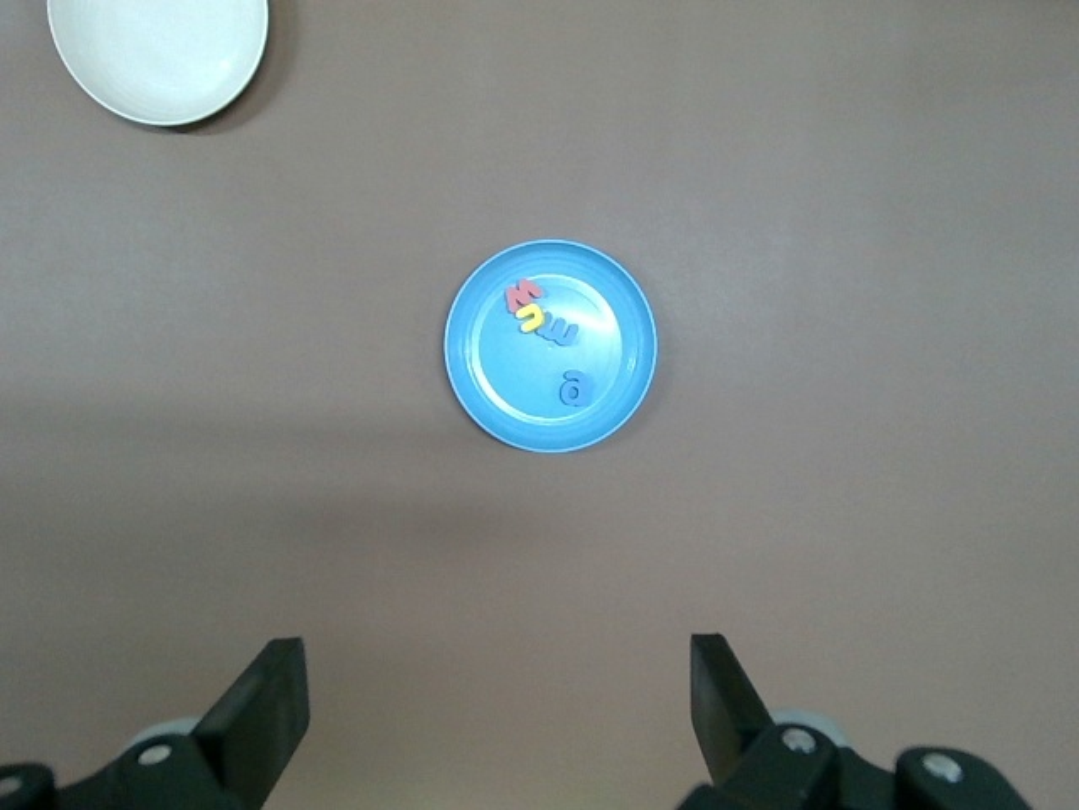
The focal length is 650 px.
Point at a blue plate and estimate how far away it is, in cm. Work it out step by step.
Location: (611, 318)
Endpoints: (444, 346), (658, 346)
Apparent size = 658 − 444 = 214 px
True size ≈ 20.1 cm
Distance from the camera = focal length × true size ÷ apparent size = 650 × 20.1 ÷ 214 = 61.1 cm
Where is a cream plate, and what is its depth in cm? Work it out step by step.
Location: (157, 53)
Endpoints: (64, 64), (258, 64)
Apparent size = 258 − 64 = 194 px
True size ≈ 17.4 cm
Distance from the camera = focal length × true size ÷ apparent size = 650 × 17.4 ÷ 194 = 58.3 cm
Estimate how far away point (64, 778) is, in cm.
68.5
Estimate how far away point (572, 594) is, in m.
0.656
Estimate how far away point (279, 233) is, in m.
0.625
